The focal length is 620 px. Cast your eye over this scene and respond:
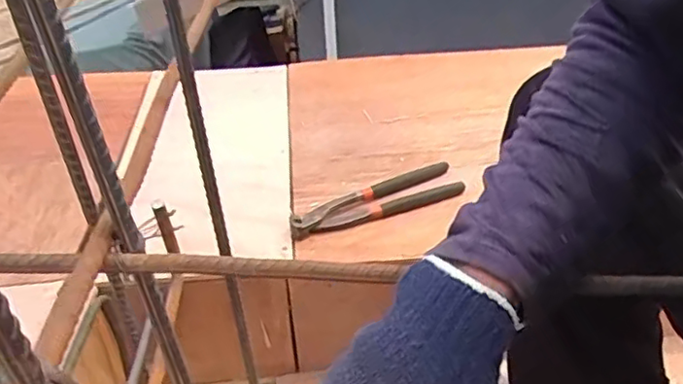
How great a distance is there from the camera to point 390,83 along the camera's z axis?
3.519 ft

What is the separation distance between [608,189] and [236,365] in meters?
0.586

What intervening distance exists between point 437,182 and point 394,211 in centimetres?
8.3

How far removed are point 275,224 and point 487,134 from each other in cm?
34.4

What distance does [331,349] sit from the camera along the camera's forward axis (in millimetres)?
766

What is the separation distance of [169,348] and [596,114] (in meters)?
0.310

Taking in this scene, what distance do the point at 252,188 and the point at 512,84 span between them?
46.8 cm

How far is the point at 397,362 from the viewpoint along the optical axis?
0.285 meters

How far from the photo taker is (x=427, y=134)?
0.914 meters

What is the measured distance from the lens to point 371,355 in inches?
11.81

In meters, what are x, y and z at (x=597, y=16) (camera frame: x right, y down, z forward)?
(0.146, -0.100, 0.349)

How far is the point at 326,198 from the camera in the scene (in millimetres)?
782

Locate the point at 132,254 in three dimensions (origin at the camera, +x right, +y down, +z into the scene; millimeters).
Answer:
(-118, 35, 363)

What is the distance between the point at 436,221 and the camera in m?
0.752

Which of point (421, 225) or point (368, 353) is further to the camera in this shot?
point (421, 225)

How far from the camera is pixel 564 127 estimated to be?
0.335 metres

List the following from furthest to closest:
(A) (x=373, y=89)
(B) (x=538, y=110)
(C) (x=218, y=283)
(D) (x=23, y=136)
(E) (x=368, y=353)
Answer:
1. (A) (x=373, y=89)
2. (D) (x=23, y=136)
3. (C) (x=218, y=283)
4. (B) (x=538, y=110)
5. (E) (x=368, y=353)

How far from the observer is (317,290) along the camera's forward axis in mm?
727

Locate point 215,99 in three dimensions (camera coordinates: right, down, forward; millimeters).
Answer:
(-193, -142, 975)

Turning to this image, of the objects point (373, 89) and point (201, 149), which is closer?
point (201, 149)

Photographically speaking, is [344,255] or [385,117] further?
[385,117]

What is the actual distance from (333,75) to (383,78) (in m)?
0.087

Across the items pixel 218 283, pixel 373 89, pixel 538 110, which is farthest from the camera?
pixel 373 89
